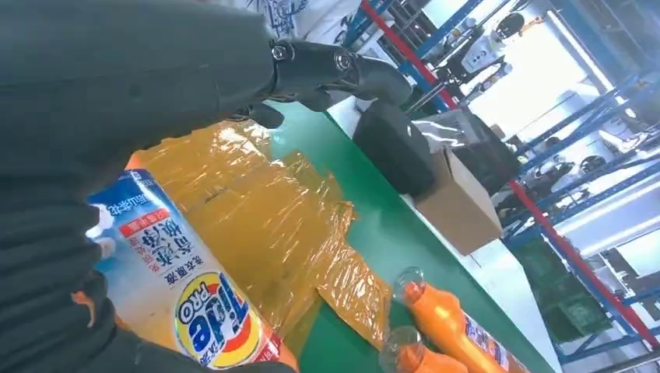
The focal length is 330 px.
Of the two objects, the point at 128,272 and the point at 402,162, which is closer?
the point at 128,272

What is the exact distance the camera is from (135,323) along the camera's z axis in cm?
18.8

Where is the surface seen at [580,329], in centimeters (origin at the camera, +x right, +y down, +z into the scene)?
(205.4, 117.9, 275.5)

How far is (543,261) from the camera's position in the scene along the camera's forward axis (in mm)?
2736

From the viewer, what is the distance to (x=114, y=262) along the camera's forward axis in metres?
0.19

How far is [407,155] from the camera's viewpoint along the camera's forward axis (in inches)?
30.33

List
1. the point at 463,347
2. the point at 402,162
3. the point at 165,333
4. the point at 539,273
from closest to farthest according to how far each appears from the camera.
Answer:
1. the point at 165,333
2. the point at 463,347
3. the point at 402,162
4. the point at 539,273

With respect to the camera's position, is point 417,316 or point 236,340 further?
point 417,316

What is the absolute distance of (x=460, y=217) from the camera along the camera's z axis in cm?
83.8

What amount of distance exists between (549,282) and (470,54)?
210.1 cm

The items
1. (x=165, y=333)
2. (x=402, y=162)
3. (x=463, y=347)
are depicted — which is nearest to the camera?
(x=165, y=333)

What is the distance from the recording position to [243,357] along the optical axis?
0.695ft

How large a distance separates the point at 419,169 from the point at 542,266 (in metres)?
2.58

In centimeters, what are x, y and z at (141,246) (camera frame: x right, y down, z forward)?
(-11.9, 3.6, 20.4)

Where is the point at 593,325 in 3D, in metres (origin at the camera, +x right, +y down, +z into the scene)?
(2.139, 1.133, 2.723)

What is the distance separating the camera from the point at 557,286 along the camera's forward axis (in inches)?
107.61

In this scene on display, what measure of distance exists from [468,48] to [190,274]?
3373 mm

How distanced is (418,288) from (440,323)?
5.8 cm

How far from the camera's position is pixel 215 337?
207mm

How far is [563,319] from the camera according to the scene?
277.2cm

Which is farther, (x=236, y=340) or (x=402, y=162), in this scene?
(x=402, y=162)

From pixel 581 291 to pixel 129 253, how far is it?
3.38m
